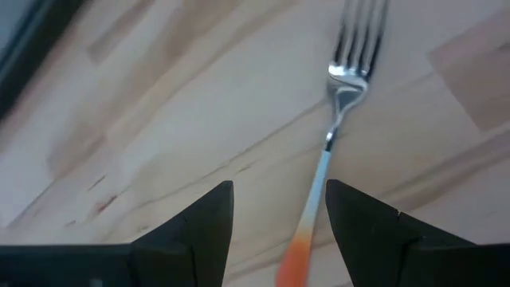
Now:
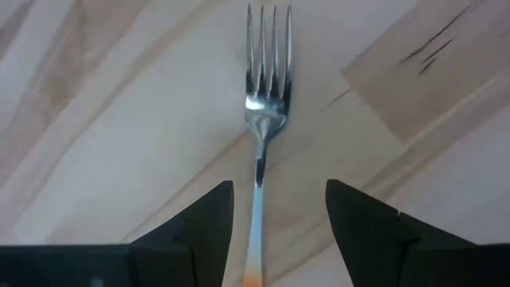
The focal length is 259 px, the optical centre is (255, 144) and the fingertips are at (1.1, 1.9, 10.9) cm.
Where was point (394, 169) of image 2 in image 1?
[467, 158]
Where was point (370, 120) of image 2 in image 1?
[450, 105]
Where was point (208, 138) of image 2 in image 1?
[290, 102]
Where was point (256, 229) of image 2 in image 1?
[316, 188]
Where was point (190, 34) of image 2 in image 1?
[290, 12]
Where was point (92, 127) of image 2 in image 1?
[192, 82]
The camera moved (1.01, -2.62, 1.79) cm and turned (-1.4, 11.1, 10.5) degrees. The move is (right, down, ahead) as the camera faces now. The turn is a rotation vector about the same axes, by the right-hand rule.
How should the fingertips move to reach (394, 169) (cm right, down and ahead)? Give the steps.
In image 1: (467, 158)
Lens distortion: small
Without the rotation = (467, 158) rotated by (1.4, -11.1, -10.5) degrees = (393, 120)
Disparity in y = 120 - 169 = -49 px
Pixels from centre = 120 - 144 = -24 px
Depth = (focal length × move down - pixels from centre × move ahead) / disparity = (259 × (-2.62) - (-24) × 1.79) / (-49) = (-678.58 - (-42.96)) / (-49) = -635.62 / (-49) = 13.0 cm
Right of the camera = (x - centre x) × depth / focal length = (394 - 255) × 13.0 / 259 = 7.0 cm
Down from the camera = (y - centre y) × depth / focal length = (169 - 144) × 13.0 / 259 = 1.3 cm
From the fingertips = (right, down, depth) - fingertips = (7.0, 1.3, 13.0) - (1.1, 1.9, 10.9) = (5.9, -0.6, 2.1) cm
Would the fingertips close on that exact spot? no
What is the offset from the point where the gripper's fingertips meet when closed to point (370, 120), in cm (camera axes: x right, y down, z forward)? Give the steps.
In image 1: (450, 105)
Lens distortion: small
Without the rotation = (450, 105) rotated by (1.4, -11.1, -10.5) degrees = (372, 76)
Disparity in y = 76 - 120 = -44 px
Pixels from centre = 76 - 144 = -68 px
Depth = (focal length × move down - pixels from centre × move ahead) / disparity = (259 × (-2.62) - (-68) × 1.79) / (-44) = (-678.58 - (-121.72)) / (-44) = -556.86 / (-44) = 12.7 cm
Right of the camera = (x - centre x) × depth / focal length = (370 - 255) × 12.7 / 259 = 5.6 cm
Down from the camera = (y - centre y) × depth / focal length = (120 - 144) × 12.7 / 259 = -1.2 cm
From the fingertips = (right, down, depth) - fingertips = (5.6, -1.2, 12.7) - (1.1, 1.9, 10.9) = (4.5, -3.1, 1.8) cm
Would the fingertips close on that exact spot? no
